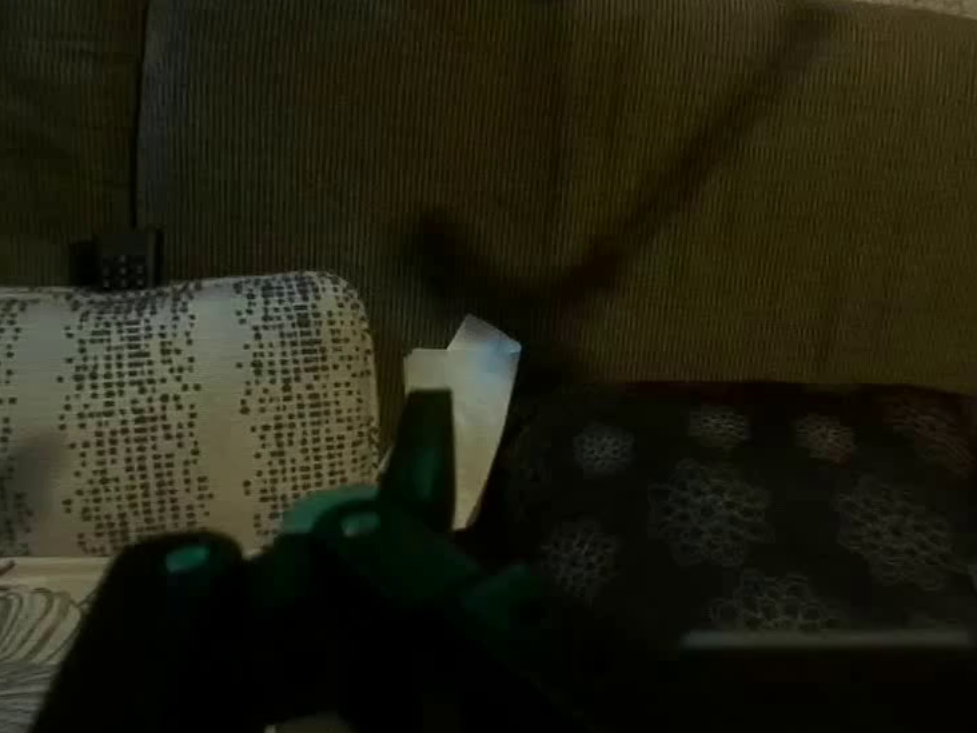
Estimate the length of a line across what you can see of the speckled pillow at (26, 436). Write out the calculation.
True size ≈ 19.2 cm
Edges: (26, 289), (26, 554)
Size in pixels = 554 - 289 = 265 px
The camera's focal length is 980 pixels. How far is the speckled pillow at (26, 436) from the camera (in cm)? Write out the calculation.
Depth = focal length * true size / size in pixels = 980 * 19.2 / 265 = 71.0 cm
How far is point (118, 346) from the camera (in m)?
0.695
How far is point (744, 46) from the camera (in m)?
0.866
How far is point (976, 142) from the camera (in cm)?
91.5
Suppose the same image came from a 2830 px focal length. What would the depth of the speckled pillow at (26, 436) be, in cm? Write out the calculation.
Depth = focal length * true size / size in pixels = 2830 * 19.2 / 265 = 205.0 cm
